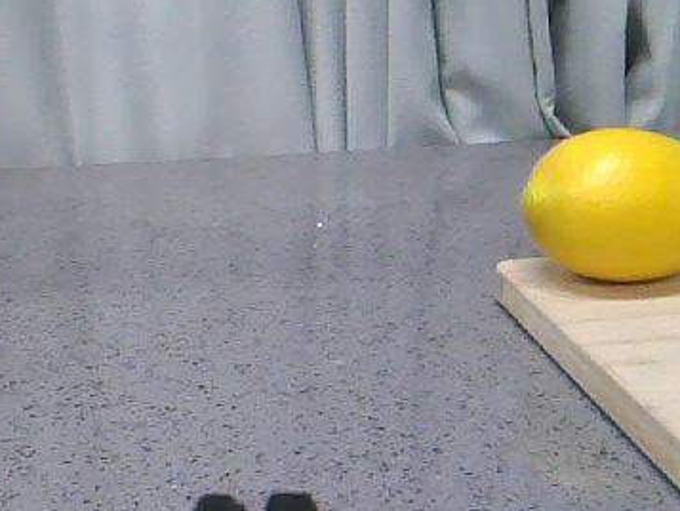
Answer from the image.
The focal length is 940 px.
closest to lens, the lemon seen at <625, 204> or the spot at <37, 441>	The spot at <37, 441>
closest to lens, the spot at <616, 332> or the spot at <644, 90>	The spot at <616, 332>
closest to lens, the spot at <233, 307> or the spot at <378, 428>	The spot at <378, 428>
